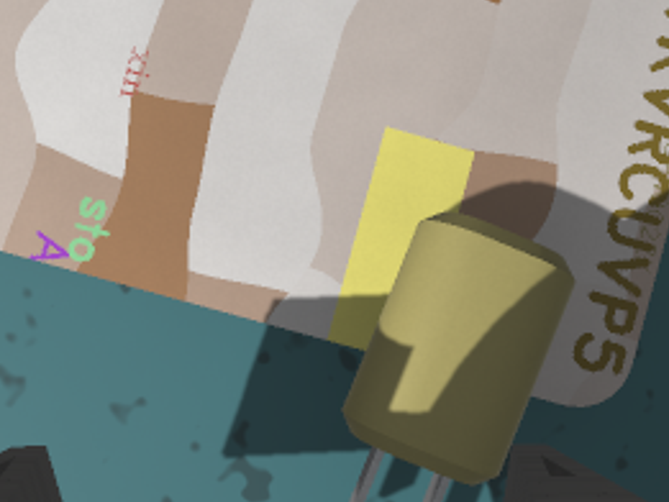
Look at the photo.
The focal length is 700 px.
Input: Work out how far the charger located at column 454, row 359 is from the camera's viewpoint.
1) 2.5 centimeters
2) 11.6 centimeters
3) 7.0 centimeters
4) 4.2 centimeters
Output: 2
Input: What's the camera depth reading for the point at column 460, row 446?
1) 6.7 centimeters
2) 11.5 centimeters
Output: 2
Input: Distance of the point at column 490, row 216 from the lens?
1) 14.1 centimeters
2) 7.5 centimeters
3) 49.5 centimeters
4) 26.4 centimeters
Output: 1
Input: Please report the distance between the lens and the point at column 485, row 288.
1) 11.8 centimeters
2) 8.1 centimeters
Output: 1
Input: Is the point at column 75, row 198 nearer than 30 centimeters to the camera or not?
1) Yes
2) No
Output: 1
